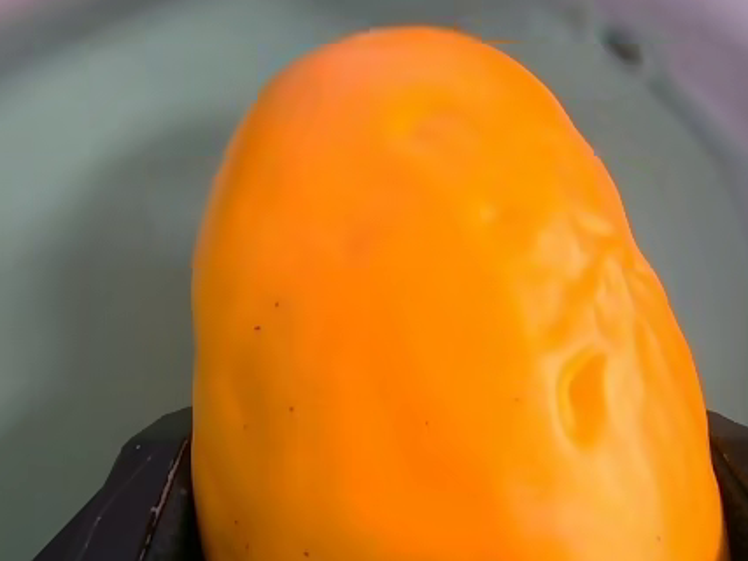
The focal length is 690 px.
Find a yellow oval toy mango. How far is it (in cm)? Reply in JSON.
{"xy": [459, 421], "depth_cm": 5.8}
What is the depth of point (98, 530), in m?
0.064
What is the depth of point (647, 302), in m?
0.070
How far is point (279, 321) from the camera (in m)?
0.064
